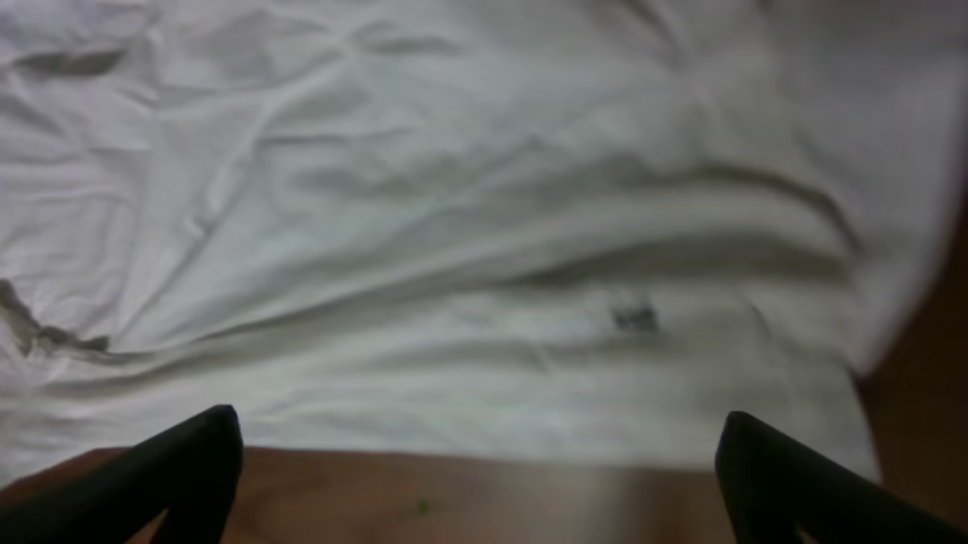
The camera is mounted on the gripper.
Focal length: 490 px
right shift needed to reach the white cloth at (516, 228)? Yep
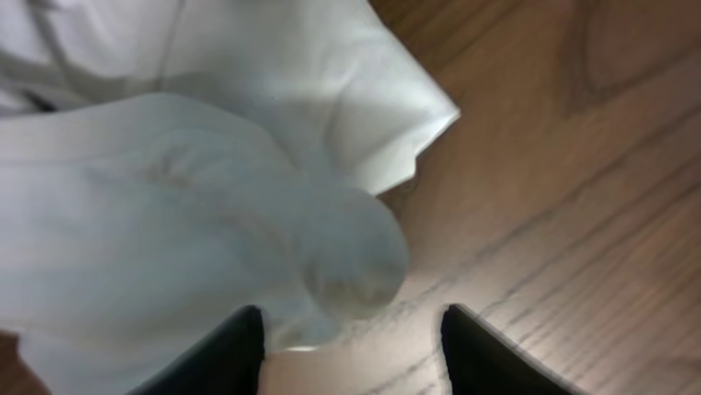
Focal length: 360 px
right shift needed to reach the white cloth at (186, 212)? Nope
